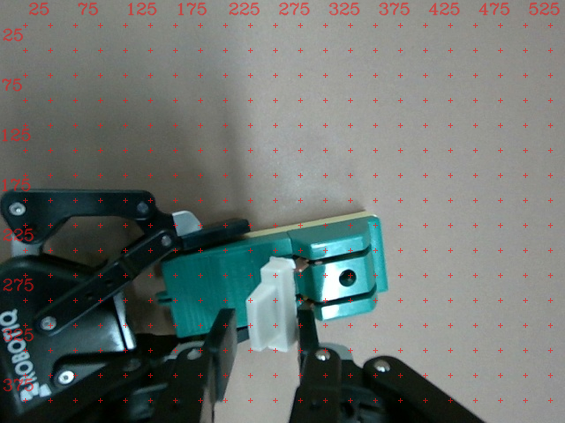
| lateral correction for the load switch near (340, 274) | right |
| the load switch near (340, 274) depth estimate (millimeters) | 170 |
